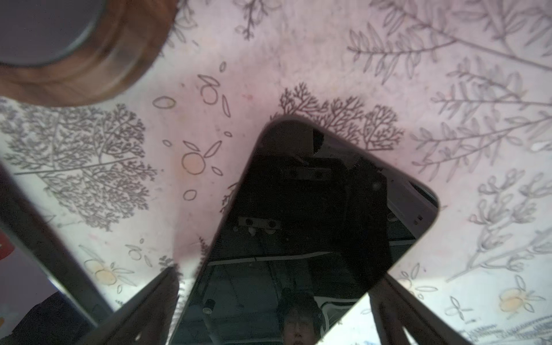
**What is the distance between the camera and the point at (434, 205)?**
8.2 centimeters.

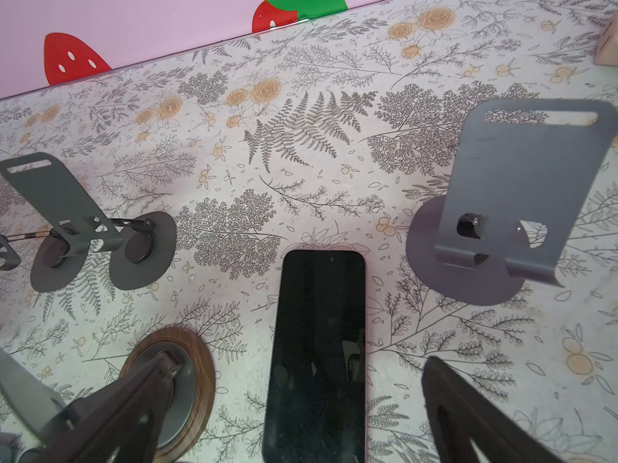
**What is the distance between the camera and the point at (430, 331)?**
19.5 centimeters.

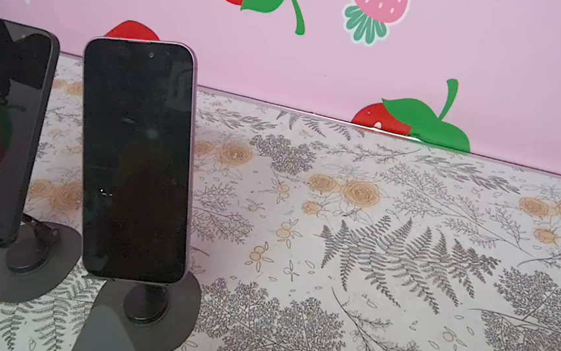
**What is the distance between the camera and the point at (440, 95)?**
53.5 centimeters.

